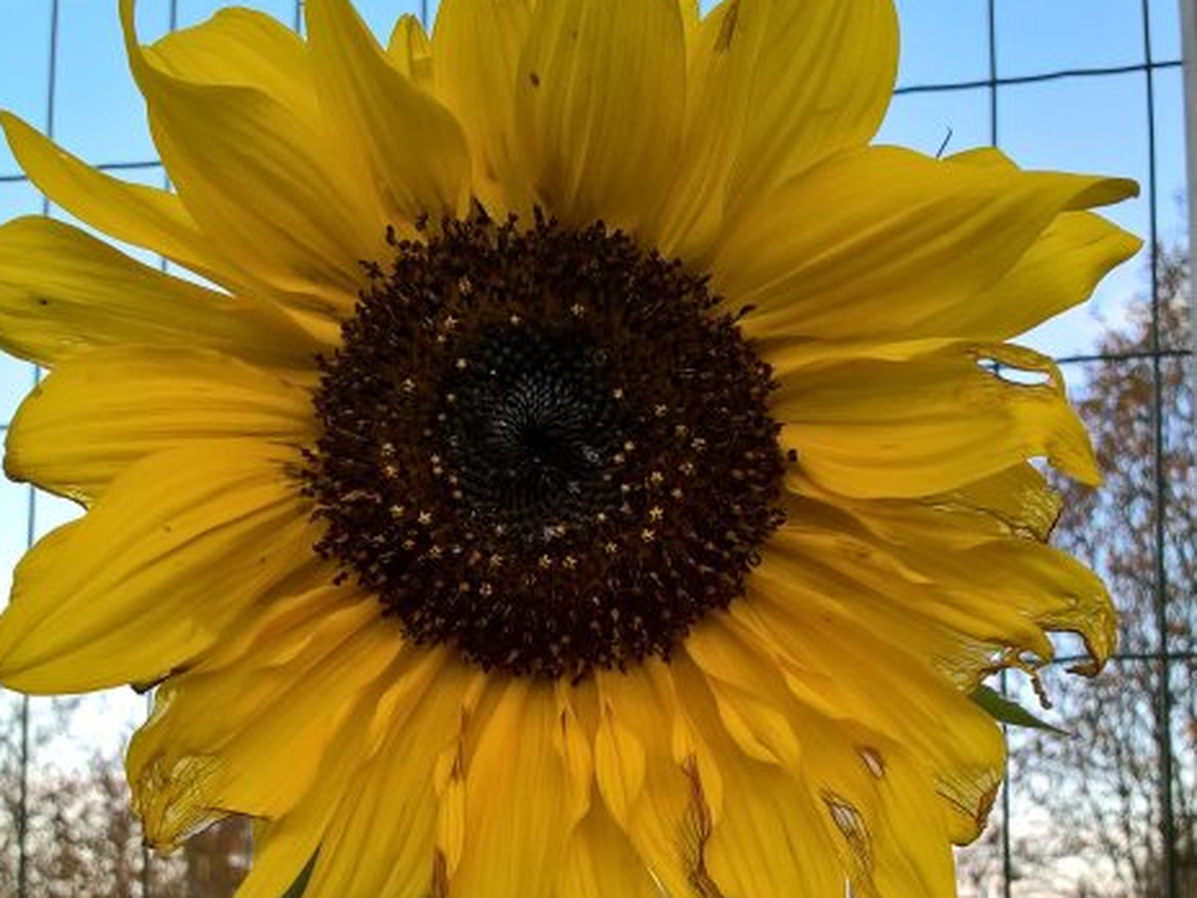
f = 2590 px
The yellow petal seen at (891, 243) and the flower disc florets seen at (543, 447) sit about 7.5 cm from each other.
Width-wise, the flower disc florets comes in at 8.2 cm.
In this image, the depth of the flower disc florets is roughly 45.4 cm.
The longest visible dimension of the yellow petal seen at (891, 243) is 6.9 cm.
